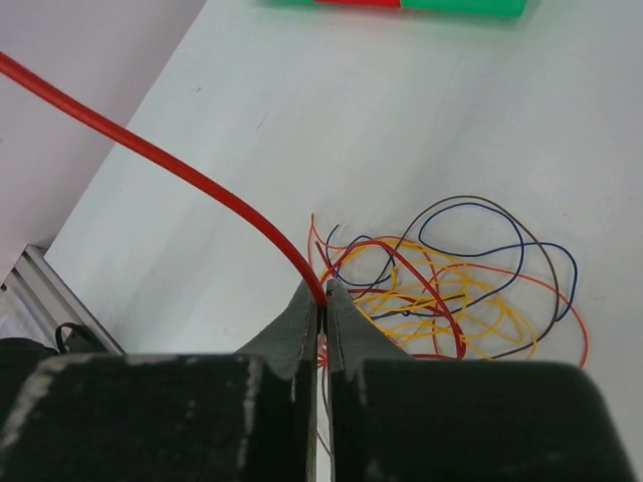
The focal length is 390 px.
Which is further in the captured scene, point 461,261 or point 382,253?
point 382,253

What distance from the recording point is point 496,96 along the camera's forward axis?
35.3 centimetres

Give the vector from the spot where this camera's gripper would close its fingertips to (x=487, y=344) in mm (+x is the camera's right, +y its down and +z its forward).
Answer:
(124, 60, 146)

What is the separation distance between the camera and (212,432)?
0.030 m

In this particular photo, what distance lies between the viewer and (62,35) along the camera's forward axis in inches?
20.66

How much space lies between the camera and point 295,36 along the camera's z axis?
19.33 inches

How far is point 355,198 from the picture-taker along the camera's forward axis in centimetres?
38.4

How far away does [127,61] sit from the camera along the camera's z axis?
1.961 ft

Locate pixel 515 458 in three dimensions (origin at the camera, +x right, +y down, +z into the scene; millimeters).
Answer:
(14, 16, 29)

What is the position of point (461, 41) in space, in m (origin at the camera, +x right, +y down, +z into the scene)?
(0.135, -0.201, 0.387)

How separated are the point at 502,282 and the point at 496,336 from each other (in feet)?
0.138

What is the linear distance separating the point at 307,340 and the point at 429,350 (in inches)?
9.68

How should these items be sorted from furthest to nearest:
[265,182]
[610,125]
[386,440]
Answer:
[265,182], [610,125], [386,440]

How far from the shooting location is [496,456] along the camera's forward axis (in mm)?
29

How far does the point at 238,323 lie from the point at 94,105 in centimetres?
43.6

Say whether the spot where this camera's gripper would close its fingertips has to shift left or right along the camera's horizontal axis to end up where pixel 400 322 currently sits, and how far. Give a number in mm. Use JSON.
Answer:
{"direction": "right", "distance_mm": 63}

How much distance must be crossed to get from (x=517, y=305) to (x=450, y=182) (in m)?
0.119

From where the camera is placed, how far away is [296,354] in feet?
0.260

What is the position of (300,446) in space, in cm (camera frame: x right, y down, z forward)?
(-0.4, 3.2, 6.1)

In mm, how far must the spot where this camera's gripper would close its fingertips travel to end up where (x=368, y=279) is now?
207

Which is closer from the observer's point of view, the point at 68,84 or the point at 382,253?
the point at 382,253

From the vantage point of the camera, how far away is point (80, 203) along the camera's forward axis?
0.582 m

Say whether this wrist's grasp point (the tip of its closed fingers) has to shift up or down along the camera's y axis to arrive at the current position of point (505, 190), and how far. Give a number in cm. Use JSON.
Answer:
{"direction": "up", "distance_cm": 6.1}

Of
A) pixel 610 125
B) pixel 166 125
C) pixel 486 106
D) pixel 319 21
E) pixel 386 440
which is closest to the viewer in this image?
pixel 386 440

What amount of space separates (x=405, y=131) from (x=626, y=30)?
0.636 feet

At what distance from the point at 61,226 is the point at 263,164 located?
407 mm

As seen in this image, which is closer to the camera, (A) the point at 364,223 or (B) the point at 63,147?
(A) the point at 364,223
